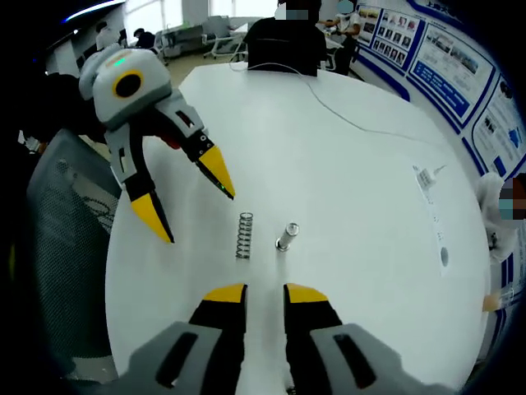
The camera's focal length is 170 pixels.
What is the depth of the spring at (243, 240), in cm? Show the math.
Real span: about 5.5 cm
Opposite edges: (242, 257), (246, 212)
Apparent span = sqrt((246 - 242)^2 + (257 - 212)^2) = 45 px
Distance from the camera = focal length * real span / apparent span = 170 * 5.5 / 45 = 20.8 cm
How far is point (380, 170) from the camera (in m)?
0.268
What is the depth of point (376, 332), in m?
0.145
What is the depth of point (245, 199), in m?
0.221
